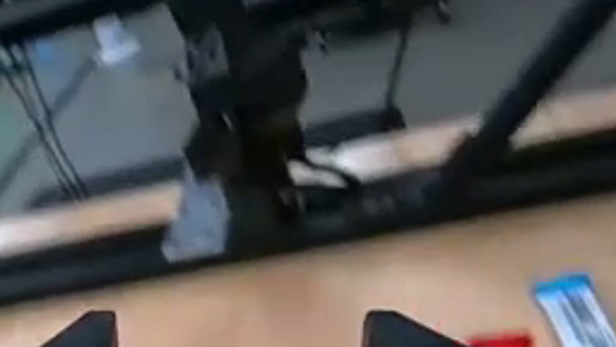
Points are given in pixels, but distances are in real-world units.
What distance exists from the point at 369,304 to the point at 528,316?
0.338 feet

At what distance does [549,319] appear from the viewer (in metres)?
0.490

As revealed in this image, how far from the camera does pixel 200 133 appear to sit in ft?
1.920

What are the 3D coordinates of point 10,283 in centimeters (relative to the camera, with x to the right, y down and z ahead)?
(-26.5, 9.7, 66.0)

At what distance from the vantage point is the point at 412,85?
3.207 m

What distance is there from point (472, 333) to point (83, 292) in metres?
0.324

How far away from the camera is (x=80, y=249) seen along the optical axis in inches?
27.08

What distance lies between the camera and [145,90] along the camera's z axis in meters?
4.060

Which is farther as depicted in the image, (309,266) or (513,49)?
(513,49)

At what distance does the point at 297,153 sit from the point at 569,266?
217 millimetres

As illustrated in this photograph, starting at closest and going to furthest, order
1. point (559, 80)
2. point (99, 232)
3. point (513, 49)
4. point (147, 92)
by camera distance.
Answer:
point (559, 80)
point (99, 232)
point (513, 49)
point (147, 92)

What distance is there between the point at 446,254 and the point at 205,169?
0.188 m

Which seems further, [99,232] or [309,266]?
[99,232]

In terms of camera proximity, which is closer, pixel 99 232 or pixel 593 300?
pixel 593 300

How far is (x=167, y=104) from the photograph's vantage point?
377.7 centimetres

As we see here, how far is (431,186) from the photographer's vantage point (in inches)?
24.05

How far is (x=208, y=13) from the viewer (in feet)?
1.822

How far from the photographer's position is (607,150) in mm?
625

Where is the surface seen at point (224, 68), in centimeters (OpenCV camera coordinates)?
(-6.1, -7.4, 56.1)

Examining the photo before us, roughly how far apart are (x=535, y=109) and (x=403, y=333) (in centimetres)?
50.1

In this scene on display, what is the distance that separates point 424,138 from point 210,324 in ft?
0.938

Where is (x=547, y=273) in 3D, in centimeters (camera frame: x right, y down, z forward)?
(15.2, 6.6, 53.6)

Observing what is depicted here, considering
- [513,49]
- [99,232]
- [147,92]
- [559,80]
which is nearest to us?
[559,80]
